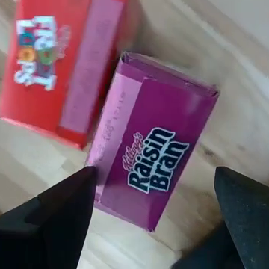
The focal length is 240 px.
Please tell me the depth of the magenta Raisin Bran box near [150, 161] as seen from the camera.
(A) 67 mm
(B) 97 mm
(B) 97 mm
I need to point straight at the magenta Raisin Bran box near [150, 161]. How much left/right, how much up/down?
5 mm to the left and 13 mm up.
